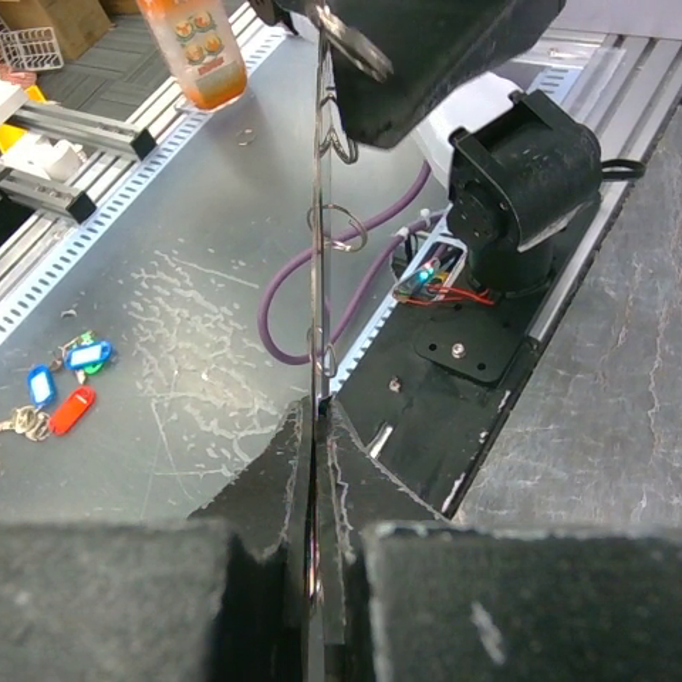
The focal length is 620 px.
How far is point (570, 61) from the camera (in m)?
0.605
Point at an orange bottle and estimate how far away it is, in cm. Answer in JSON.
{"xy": [189, 41], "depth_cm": 64.9}
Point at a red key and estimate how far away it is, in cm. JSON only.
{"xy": [67, 412], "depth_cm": 53.2}
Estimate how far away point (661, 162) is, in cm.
50.9
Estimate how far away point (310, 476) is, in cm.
9.8
